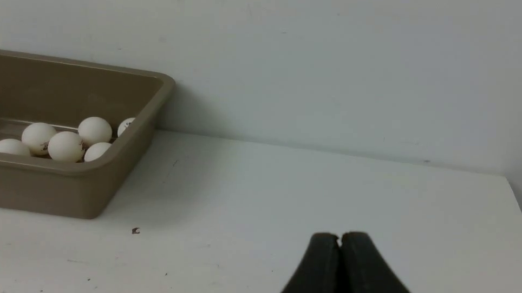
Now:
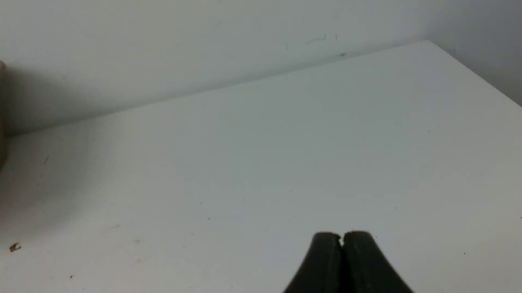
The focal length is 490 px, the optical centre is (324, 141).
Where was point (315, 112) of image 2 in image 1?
[384, 209]
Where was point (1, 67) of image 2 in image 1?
[173, 84]
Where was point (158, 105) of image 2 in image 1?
[269, 147]
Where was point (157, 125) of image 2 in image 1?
[262, 166]
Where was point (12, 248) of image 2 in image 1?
[133, 231]
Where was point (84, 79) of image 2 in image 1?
[224, 109]
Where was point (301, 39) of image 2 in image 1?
[399, 139]
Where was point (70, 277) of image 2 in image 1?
[166, 273]
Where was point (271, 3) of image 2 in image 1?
[386, 105]
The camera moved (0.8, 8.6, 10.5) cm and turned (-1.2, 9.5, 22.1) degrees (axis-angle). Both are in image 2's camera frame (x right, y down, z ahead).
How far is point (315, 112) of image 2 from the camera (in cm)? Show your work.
Same point in image 1: (384, 209)
Lens distortion: small
Without the rotation = (384, 209) rotated by (1.2, -9.5, -22.1) degrees = (323, 186)
Disparity in y = 186 − 112 = 74 px
Pixels from centre = 186 − 141 = 45 px
Depth = (focal length × move down − pixels from centre × move ahead) / disparity = (490 × 8.6 − 45 × 10.5) / 74 = (4214 − 472.5) / 74 = 3741.5 / 74 = 50.6 cm
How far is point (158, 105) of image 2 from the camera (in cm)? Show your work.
Same point in image 1: (269, 147)
Lens distortion: small
Without the rotation = (269, 147) rotated by (1.2, -9.5, -22.1) degrees = (191, 174)
Disparity in y = 174 − 105 = 69 px
Pixels from centre = 174 − 141 = 33 px
Depth = (focal length × move down − pixels from centre × move ahead) / disparity = (490 × 8.6 − 33 × 10.5) / 69 = (4214 − 346.5) / 69 = 3867.5 / 69 = 56.1 cm
